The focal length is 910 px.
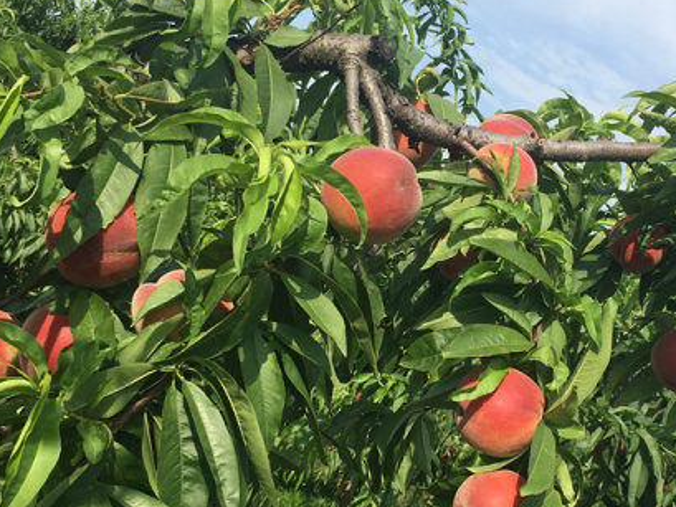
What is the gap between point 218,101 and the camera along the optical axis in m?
1.25

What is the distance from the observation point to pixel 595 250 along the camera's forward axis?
178 cm

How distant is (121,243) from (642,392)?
1141 millimetres

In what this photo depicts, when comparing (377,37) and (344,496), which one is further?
(344,496)

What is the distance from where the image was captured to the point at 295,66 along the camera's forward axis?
1.57m

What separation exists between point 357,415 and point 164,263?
403mm

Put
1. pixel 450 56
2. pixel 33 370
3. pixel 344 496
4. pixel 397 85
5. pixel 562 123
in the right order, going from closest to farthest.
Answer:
pixel 33 370
pixel 397 85
pixel 562 123
pixel 450 56
pixel 344 496

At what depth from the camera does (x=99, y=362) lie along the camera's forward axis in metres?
0.91

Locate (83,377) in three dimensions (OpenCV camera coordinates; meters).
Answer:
(-0.24, 0.12, 0.89)

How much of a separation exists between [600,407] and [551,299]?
4.68 feet

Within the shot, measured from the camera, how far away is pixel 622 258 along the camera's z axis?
170 centimetres

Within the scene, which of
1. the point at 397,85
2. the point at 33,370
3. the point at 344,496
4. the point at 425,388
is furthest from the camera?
the point at 344,496

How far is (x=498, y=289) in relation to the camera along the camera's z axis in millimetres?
1221

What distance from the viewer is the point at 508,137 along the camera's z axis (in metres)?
1.55

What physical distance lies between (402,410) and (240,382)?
0.30m

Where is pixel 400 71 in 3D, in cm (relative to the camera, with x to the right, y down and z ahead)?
(11, -31, 159)

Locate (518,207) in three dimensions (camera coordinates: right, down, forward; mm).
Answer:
(233, -59, 1180)

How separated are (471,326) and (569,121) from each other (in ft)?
3.84

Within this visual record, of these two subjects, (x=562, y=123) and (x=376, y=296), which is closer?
(x=376, y=296)

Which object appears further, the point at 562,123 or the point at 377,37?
the point at 562,123

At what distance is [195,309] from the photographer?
3.03 ft

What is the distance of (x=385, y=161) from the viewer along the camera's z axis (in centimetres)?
125

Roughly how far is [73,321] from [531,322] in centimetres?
56
